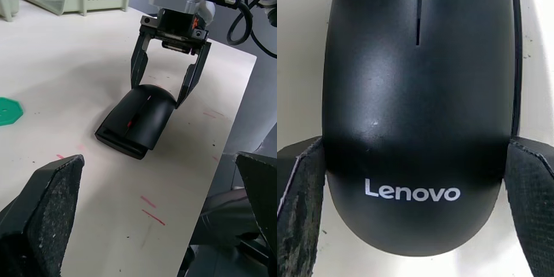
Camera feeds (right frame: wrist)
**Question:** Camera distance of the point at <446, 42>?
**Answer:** 9.6 centimeters

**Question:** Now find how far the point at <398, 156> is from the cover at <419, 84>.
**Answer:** 2.1 centimeters

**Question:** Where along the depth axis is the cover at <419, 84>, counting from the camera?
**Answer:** 9.4 centimeters

